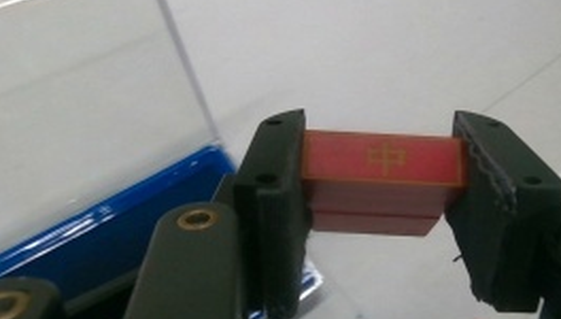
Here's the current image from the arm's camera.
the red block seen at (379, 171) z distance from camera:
0.099m.
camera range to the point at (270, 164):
0.090m.
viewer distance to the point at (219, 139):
0.250m.
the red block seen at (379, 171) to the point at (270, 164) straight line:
0.025m.
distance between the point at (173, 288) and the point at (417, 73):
0.239m.
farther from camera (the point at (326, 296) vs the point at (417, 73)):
The point at (417, 73).
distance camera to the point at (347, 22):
0.296m.
